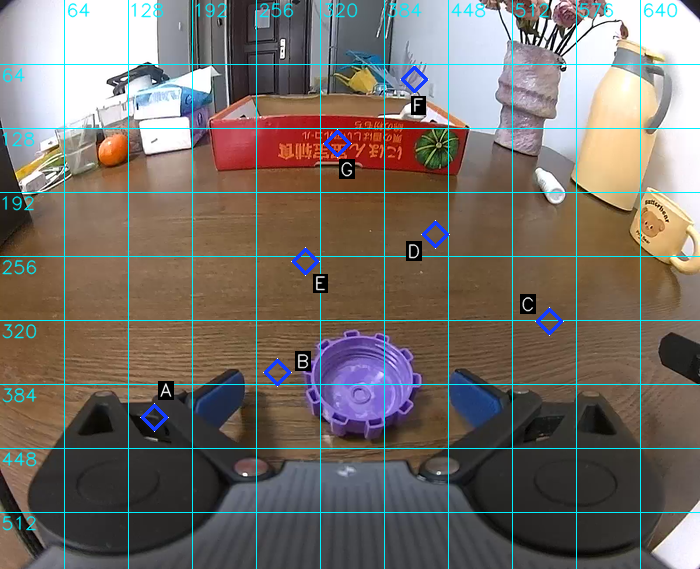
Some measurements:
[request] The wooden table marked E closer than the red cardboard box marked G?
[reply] Yes
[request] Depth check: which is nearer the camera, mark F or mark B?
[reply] Mark B
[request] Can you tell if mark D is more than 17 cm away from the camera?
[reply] Yes
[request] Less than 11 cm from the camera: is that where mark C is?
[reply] No
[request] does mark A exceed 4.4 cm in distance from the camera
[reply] Yes
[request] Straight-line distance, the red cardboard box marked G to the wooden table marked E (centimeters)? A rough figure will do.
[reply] 21 cm
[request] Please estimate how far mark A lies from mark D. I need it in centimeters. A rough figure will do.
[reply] 26 cm
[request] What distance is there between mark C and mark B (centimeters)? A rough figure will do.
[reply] 19 cm
